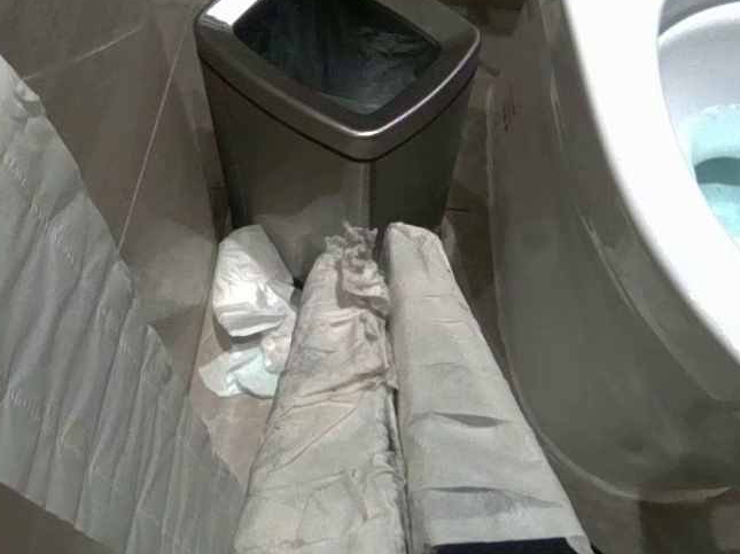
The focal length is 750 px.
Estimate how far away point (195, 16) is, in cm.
71.3
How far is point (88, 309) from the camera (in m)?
0.28
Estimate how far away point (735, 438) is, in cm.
39.8
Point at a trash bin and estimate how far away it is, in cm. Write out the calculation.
Pixel: (335, 52)
Edge pixels: (215, 128), (472, 75)
Span in the image = √((472 − 215)² + (128 − 75)²) = 262 px
True span ≈ 25.7 cm
Depth = focal length × true span / span in the image = 750 × 25.7 / 262 = 73.6 cm
